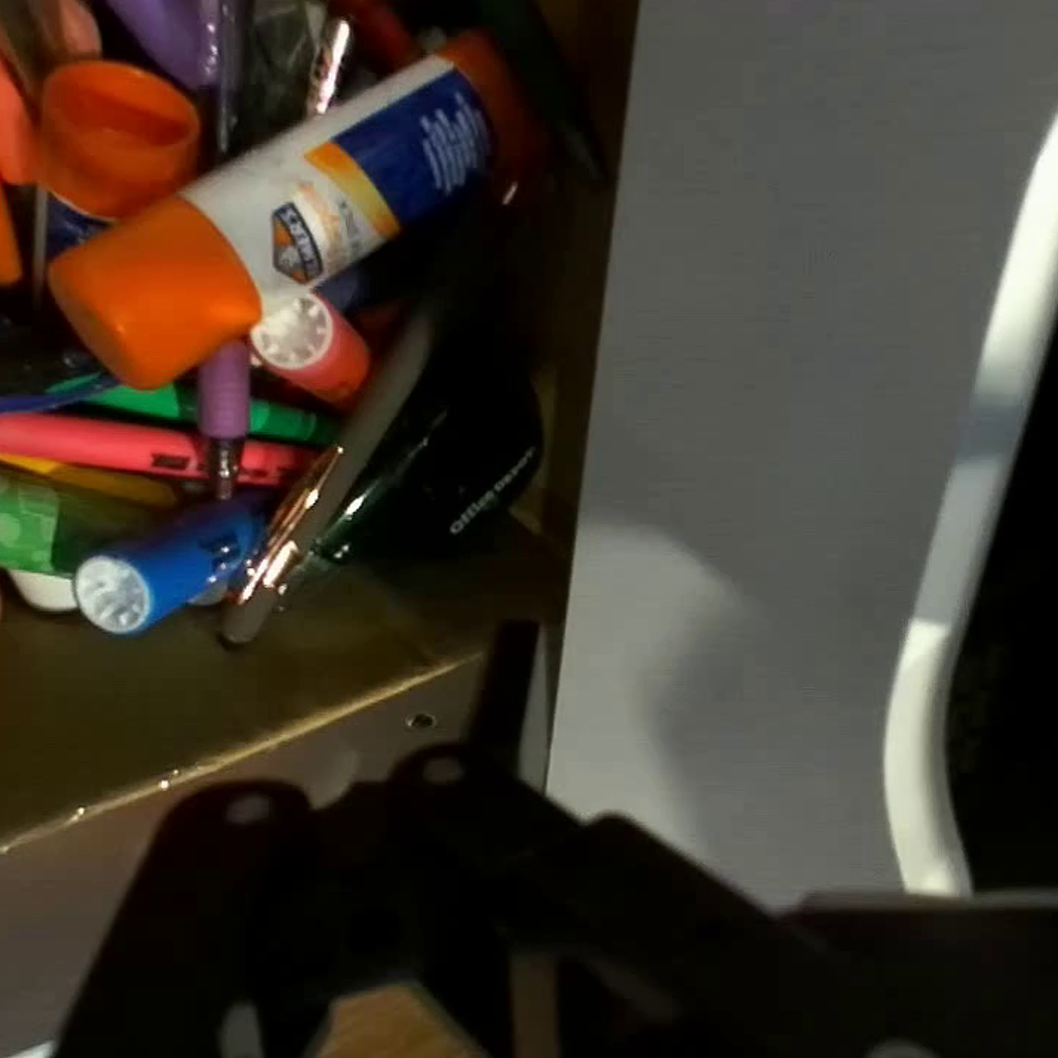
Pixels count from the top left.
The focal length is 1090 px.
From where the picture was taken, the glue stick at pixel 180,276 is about 19.2 cm away.
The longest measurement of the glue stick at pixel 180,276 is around 9.8 cm.
